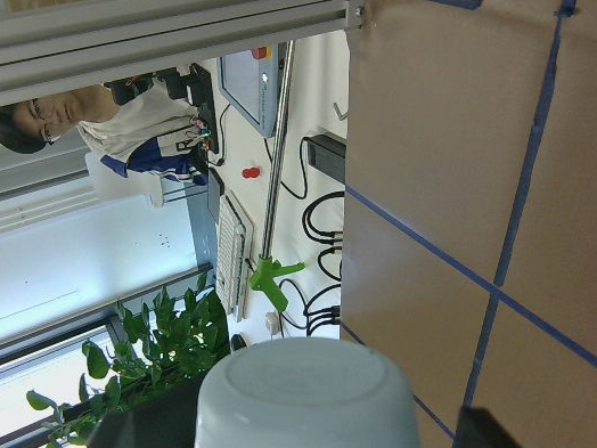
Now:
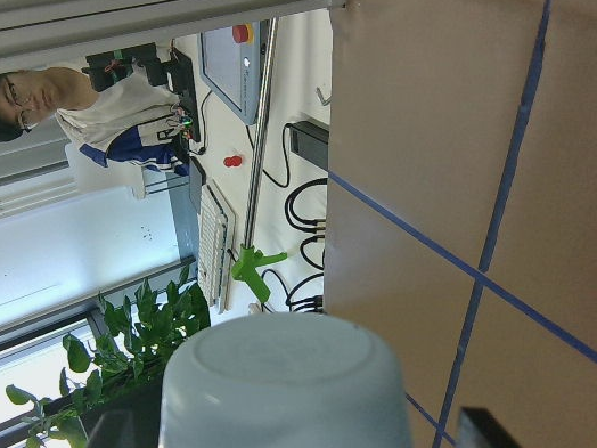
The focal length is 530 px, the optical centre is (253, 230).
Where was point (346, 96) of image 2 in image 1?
[363, 113]
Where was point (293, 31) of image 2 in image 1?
[310, 49]
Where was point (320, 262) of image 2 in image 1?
[337, 273]
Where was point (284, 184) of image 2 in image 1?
[301, 195]
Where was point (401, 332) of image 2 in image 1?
[418, 343]
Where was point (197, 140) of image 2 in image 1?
[216, 152]
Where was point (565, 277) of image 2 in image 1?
[579, 293]
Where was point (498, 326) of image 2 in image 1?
[513, 339]
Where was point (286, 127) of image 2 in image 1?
[303, 140]
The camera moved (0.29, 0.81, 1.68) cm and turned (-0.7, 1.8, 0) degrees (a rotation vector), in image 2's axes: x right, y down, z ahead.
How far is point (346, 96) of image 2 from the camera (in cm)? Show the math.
Same point in image 1: (363, 113)
Lens distortion: small
With the camera's turn undone = (363, 113) rotated by (0.7, -1.8, 0) degrees = (346, 107)
Shift in y = 107 - 96 = 11 px
Pixels from centre = 107 - 230 = -123 px
Depth = (focal length × move down - pixels from centre × move ahead) / shift = (530 × 0.81 - (-123) × 1.68) / 11 = (429.3 - (-206.64)) / 11 = 635.94 / 11 = 57.8 cm
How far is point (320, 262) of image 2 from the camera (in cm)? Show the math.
Same point in image 1: (337, 273)
Lens distortion: small
With the camera's turn undone = (337, 273) rotated by (0.7, -1.8, 0) degrees = (320, 266)
Shift in y = 266 - 262 = 4 px, too small to triangulate
Depth ≈ 84.5 cm
